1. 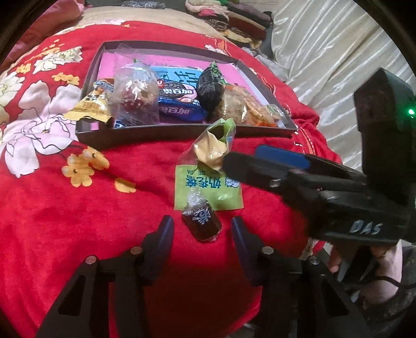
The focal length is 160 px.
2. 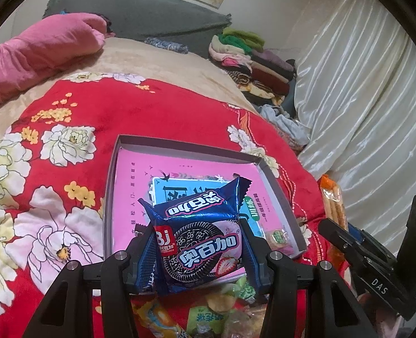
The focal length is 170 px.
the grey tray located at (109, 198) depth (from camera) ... 183mm
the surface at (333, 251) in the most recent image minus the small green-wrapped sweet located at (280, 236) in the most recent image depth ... -114mm
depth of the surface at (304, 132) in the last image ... 1385mm
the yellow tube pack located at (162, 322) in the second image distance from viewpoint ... 108mm
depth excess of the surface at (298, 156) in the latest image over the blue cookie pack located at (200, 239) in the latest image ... 1299mm
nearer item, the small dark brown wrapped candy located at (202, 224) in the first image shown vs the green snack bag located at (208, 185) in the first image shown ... The small dark brown wrapped candy
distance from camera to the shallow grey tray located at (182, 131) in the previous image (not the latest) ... 135mm
